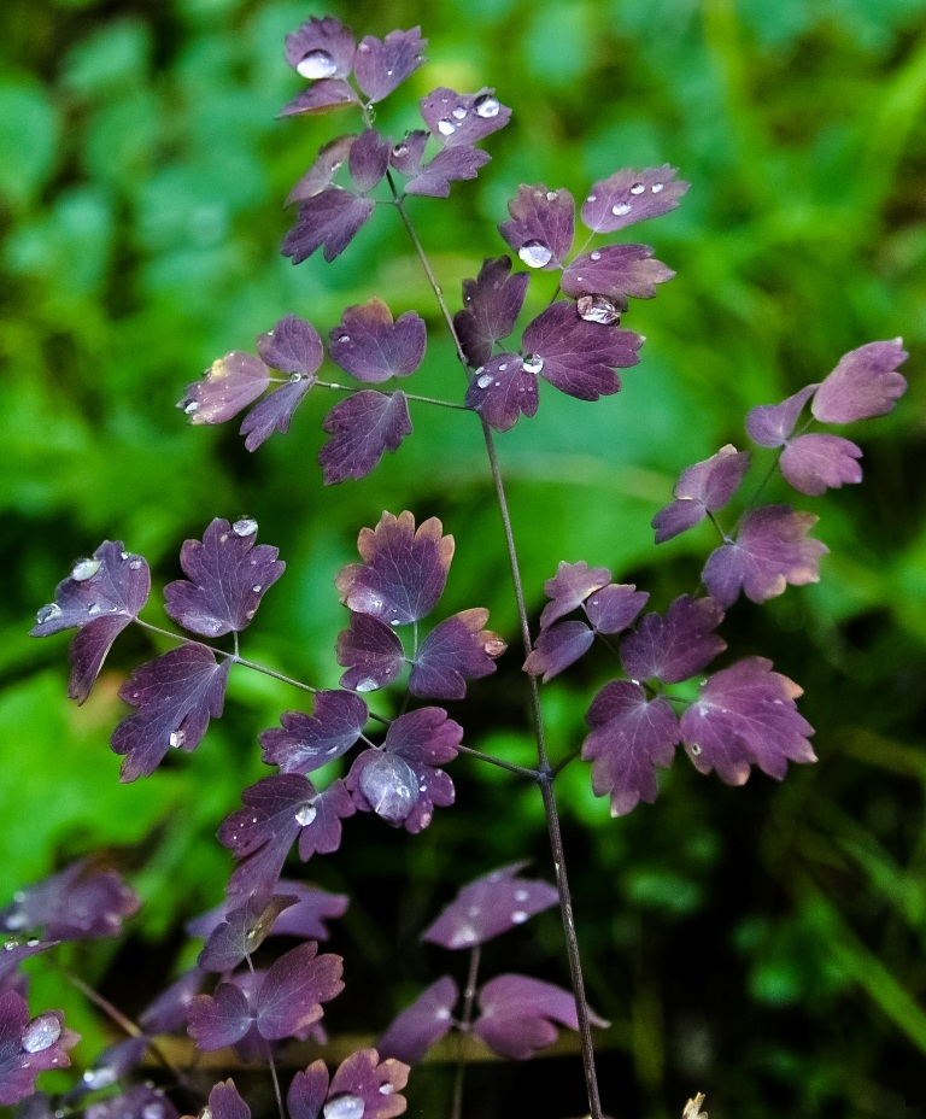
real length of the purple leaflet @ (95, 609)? close to 2.1 cm
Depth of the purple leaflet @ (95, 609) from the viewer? It's roughly 19.8 cm from the lens.
